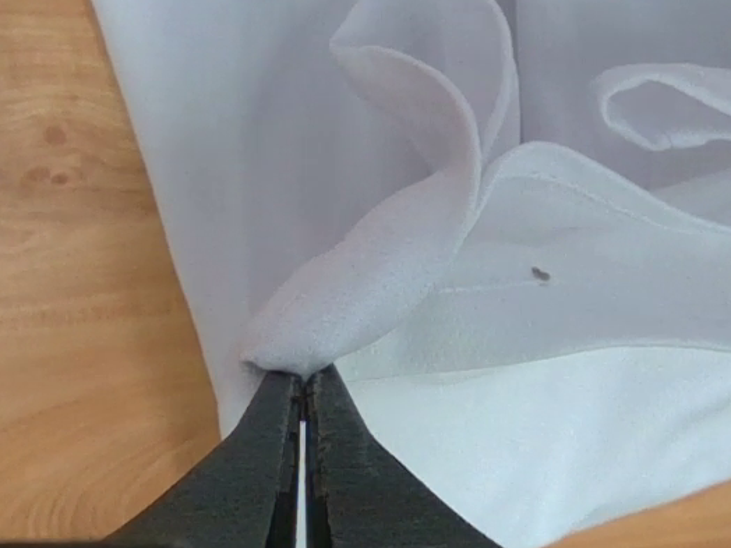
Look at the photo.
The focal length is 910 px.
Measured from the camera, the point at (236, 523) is 8.2cm away.
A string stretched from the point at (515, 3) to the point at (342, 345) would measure 13.9cm.
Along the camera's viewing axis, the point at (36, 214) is 23.4cm out.
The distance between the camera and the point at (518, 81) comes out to 24.5cm.
